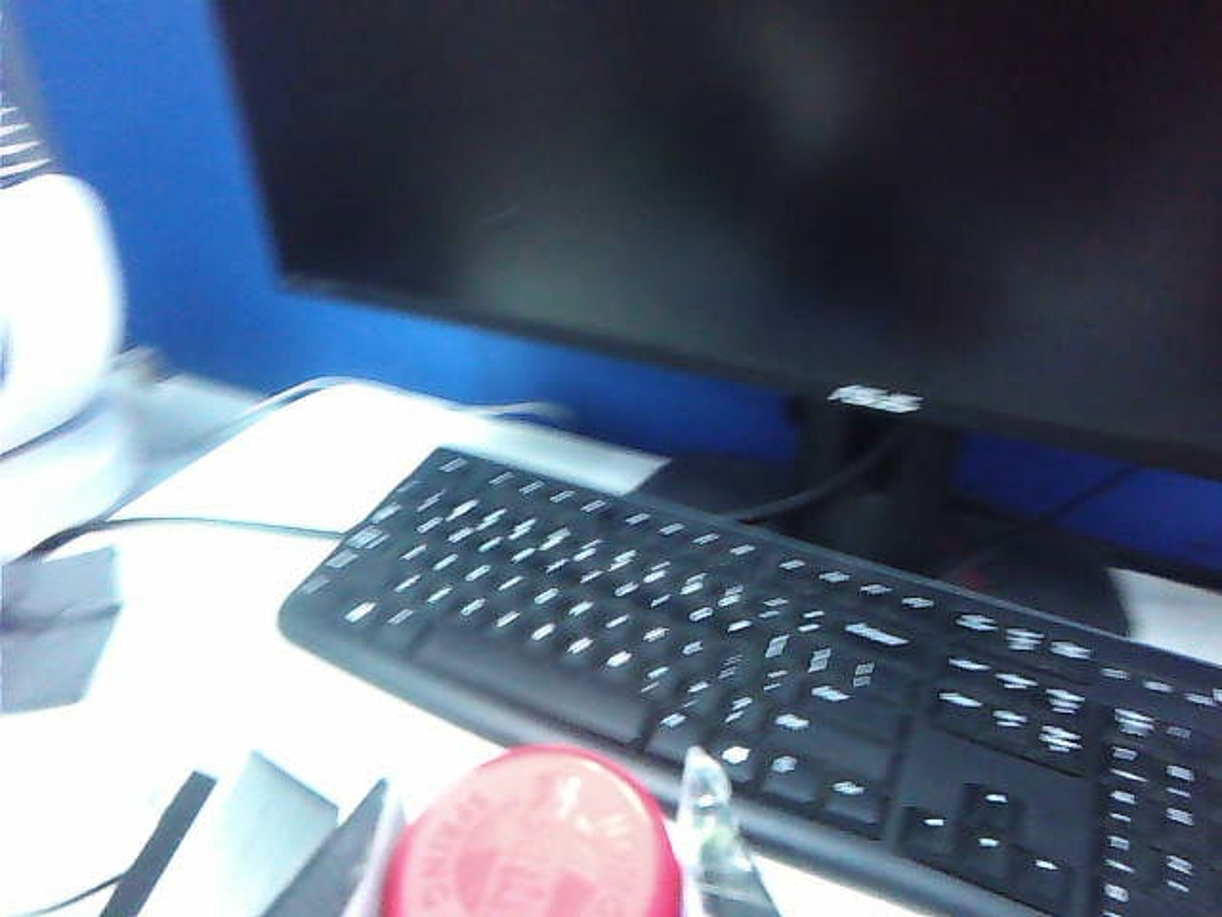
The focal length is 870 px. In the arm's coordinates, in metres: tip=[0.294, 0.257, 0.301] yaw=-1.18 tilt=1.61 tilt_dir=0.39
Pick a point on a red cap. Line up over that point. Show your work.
Red cap: at (548, 831)
Going straight down, the gripper lands at: (540, 793)
Gap right in the picture ≈ 0.002 m
Gap up in the picture ≈ -0.006 m
Picture right, in the arm's axes = (cos(yaw), sin(yaw)) = (cos(-1.18), sin(-1.18)) = (0.381, -0.925)
Picture up, in the arm's axes = (-sin(yaw), cos(yaw)) = (0.925, 0.381)
Move = gap right * picture right + gap up * picture up = 0.002 * (0.381, -0.925) + (-0.006) * (0.925, 0.381) = (-0.005, -0.004) m
Target = tip + move = (0.294, 0.257) + (-0.005, -0.004) = (0.289, 0.253) m
Distance to move = sqrt((-0.005)^2 + (-0.004)^2) = 0.006 m
Lined up before moving (within 0.02 m)? 0.006 < 0.02, so yes
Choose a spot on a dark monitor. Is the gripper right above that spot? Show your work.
Dark monitor: at (944, 211)
Going straight down, the gripper lands at: (540, 793)
Gap right in the picture ≈ 0.118 m
Gap up in the picture ≈ 0.244 m
Picture right, in the arm's axes = (cos(yaw), sin(yaw)) = (cos(-1.18), sin(-1.18)) = (0.381, -0.925)
Picture up, in the arm's axes = (-sin(yaw), cos(yaw)) = (0.925, 0.381)
Move = gap right * picture right + gap up * picture up = 0.118 * (0.381, -0.925) + 0.244 * (0.925, 0.381) = (0.271, -0.016) m
Target = tip + move = (0.294, 0.257) + (0.271, -0.016) = (0.565, 0.241) m
Distance to move = sqrt(0.271^2 + (-0.016)^2) = 0.271 m
Lined up (within 0.02 m)? 0.271 >= 0.02, so no
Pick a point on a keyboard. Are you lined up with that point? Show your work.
Keyboard: at (948, 749)
Going straight down, the gripper lands at: (540, 793)
Gap right in the picture ≈ 0.134 m
Gap up in the picture ≈ 0.181 m
Picture right, in the arm's axes = (cos(yaw), sin(yaw)) = (cos(-1.18), sin(-1.18)) = (0.381, -0.925)
Picture up, in the arm's axes = (-sin(yaw), cos(yaw)) = (0.925, 0.381)
Move = gap right * picture right + gap up * picture up = 0.134 * (0.381, -0.925) + 0.181 * (0.925, 0.381) = (0.218, -0.055) m
Target = tip + move = (0.294, 0.257) + (0.218, -0.055) = (0.512, 0.202) m
Distance to move = sqrt(0.218^2 + (-0.055)^2) = 0.225 m
Lined up (within 0.02 m)? 0.225 >= 0.02, so no
